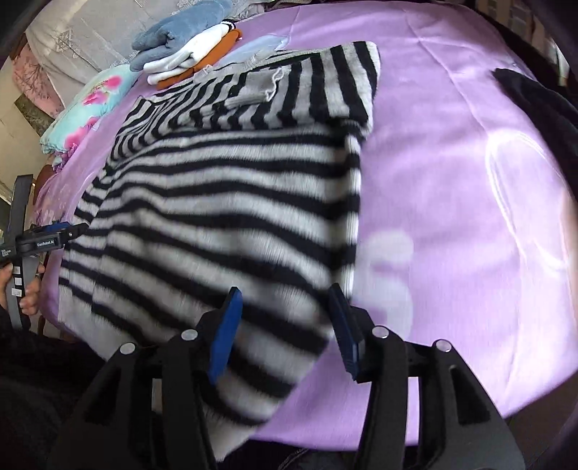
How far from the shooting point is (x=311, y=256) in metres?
0.129

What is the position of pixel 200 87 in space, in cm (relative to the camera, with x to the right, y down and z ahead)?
(-12.0, -21.1, 24.0)

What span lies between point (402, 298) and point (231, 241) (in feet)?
0.368

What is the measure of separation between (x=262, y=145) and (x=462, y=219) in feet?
0.540

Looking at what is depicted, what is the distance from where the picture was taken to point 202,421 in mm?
42

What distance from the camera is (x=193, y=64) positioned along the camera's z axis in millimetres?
309

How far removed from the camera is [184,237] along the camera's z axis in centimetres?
15.8

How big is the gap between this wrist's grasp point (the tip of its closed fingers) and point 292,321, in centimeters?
1.7

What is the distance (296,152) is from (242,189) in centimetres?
5.0

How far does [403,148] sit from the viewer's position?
147 millimetres

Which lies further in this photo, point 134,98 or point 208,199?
point 134,98

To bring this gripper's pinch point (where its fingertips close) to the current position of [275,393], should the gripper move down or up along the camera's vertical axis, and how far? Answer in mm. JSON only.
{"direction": "down", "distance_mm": 49}

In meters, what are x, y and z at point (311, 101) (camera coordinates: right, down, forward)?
(0.022, -0.121, 0.169)

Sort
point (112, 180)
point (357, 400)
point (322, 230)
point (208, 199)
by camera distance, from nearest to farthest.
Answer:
1. point (357, 400)
2. point (322, 230)
3. point (208, 199)
4. point (112, 180)

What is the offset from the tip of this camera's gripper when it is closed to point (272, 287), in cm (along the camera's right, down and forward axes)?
(-0.9, -0.9, -0.6)

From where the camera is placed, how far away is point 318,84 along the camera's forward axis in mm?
180

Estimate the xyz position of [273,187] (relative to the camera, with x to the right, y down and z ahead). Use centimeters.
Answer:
(-1.0, -3.6, 15.5)

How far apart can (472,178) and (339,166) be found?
108 mm

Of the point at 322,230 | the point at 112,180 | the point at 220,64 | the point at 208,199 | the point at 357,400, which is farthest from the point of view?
the point at 220,64

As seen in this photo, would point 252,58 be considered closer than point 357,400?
No

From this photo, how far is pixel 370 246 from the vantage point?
128mm

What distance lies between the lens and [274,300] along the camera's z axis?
0.397ft

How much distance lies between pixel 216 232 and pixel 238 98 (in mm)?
153

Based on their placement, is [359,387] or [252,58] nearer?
[359,387]

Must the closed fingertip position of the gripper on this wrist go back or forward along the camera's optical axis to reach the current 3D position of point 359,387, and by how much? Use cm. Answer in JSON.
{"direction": "back", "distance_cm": 3.2}

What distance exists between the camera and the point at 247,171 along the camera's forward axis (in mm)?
167

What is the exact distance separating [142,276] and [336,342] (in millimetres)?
154
